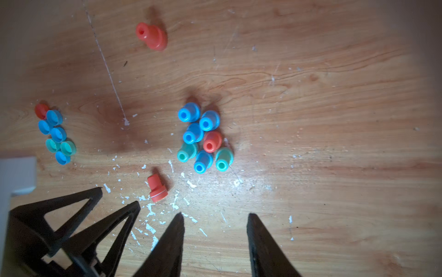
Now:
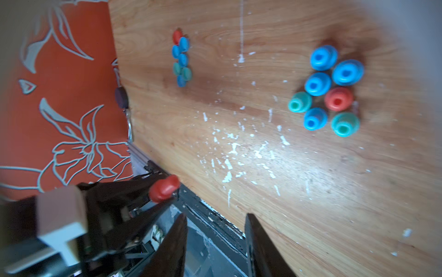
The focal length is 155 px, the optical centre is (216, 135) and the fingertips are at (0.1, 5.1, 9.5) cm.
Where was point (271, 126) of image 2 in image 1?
[176, 175]
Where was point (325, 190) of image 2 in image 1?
[236, 213]
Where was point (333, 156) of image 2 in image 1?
[229, 183]
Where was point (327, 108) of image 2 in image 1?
[206, 151]
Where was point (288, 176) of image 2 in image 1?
[206, 214]
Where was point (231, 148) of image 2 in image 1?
[147, 210]
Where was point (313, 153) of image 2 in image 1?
[215, 186]
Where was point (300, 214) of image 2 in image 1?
[229, 244]
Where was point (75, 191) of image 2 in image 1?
out of view
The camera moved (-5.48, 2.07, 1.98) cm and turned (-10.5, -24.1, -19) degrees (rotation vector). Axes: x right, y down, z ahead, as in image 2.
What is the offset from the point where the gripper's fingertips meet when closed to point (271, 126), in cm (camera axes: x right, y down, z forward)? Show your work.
Match in image 1: (176, 175)
Lens distortion: small
Without the rotation = (176, 175) rotated by (10.5, 24.1, 19) degrees = (236, 141)
Parallax in x = 236 - 271 = -35 px
Pixels from centre = 236 - 216 = 20 px
Depth = (focal length * move right - pixels from centre * move ahead) / parallax = (155 * (-5.48) - 20 * 1.98) / (-35) = (-849.4 - 39.6) / (-35) = -889 / (-35) = 25.4 cm
Right of the camera ≈ 9.1 cm
Down from the camera ≈ -1.3 cm
From the fingertips = (right, down, depth) - fingertips = (9.1, -1.3, 25.4) - (0.1, 5.1, 9.5) = (9.0, -6.4, 15.9) cm
Is that point where the fingertips would close? no
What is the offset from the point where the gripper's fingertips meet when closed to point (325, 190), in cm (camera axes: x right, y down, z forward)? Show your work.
Match in image 1: (236, 213)
Lens distortion: small
Without the rotation = (236, 213) rotated by (10.5, 24.1, 19) degrees = (280, 200)
Parallax in x = 280 - 325 = -45 px
Pixels from centre = 280 - 216 = 64 px
Depth = (focal length * move right - pixels from centre * move ahead) / parallax = (155 * (-5.48) - 64 * 1.98) / (-45) = (-849.4 - 126.72) / (-45) = -976.12 / (-45) = 21.7 cm
Right of the camera ≈ 15.3 cm
Down from the camera ≈ 7.2 cm
From the fingertips = (right, down, depth) - fingertips = (15.3, 7.2, 21.7) - (0.1, 5.1, 9.5) = (15.2, 2.1, 12.2) cm
Is that point where the fingertips would close? no
